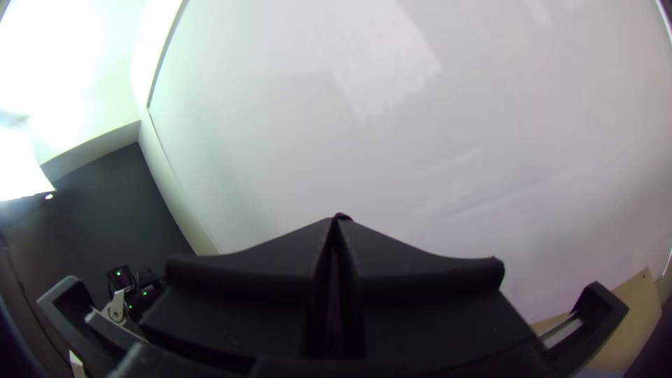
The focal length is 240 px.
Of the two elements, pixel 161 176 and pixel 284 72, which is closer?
pixel 284 72

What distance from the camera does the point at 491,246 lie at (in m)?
0.402

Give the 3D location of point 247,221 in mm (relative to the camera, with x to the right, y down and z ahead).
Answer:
(-320, 219, 806)

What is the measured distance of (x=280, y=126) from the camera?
1.872ft

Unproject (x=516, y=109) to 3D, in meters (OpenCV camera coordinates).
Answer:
(0.296, -0.084, 0.308)

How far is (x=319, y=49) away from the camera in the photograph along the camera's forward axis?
44.8 centimetres

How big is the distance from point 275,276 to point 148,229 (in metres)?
1.840

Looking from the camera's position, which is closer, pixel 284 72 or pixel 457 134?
pixel 457 134

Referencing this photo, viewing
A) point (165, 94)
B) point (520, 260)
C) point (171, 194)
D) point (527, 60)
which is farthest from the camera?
point (171, 194)

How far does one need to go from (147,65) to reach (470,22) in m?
1.385

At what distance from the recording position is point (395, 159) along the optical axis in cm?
45.4

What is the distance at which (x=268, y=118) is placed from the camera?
1.907ft

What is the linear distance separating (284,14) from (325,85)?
7.77 inches

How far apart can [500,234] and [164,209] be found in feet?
6.233

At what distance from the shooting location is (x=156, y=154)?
117.7 centimetres

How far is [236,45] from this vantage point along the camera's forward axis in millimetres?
556

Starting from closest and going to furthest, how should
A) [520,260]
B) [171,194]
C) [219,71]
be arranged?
[520,260] → [219,71] → [171,194]

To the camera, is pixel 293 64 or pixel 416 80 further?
pixel 293 64

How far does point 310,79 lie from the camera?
48.4 cm

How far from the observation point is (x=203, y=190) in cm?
92.9

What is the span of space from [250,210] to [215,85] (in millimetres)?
427

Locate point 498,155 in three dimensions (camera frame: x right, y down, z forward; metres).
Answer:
(0.280, -0.009, 0.350)

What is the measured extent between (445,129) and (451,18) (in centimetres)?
19.4
